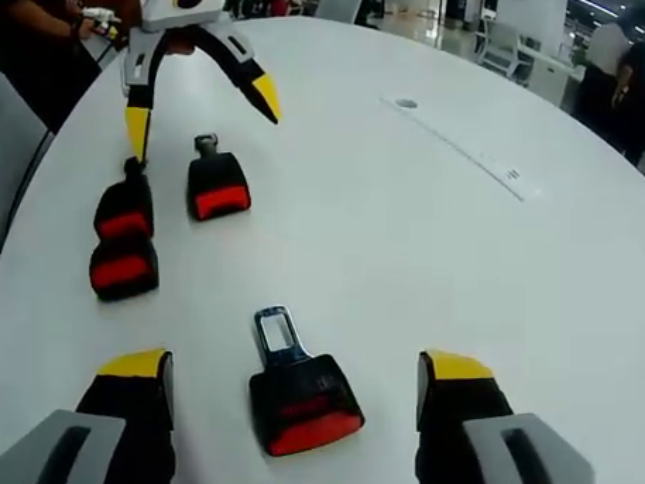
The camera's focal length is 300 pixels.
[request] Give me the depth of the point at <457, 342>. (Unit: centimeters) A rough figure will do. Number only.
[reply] 18
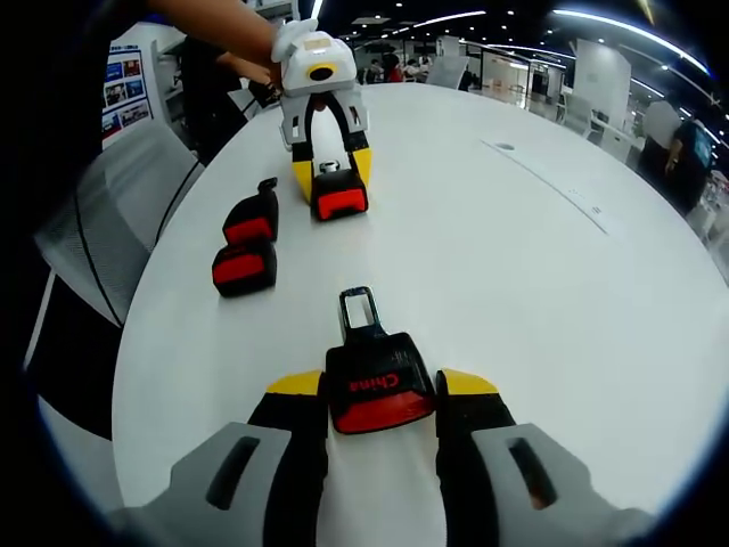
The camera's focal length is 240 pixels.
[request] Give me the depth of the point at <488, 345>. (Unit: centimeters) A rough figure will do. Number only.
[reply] 14
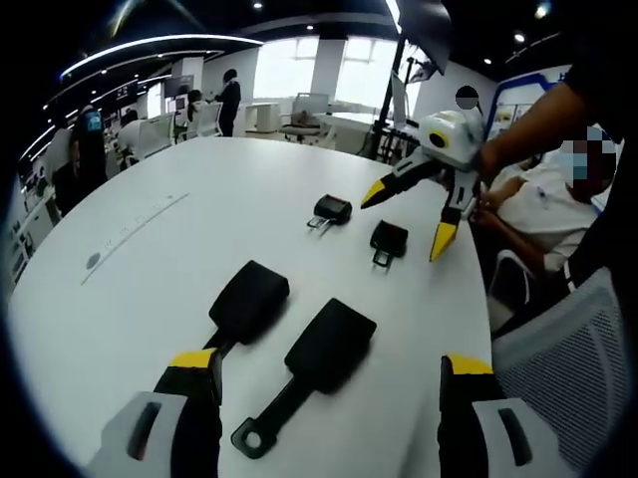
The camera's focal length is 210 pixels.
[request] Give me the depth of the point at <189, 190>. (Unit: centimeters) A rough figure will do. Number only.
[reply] 37
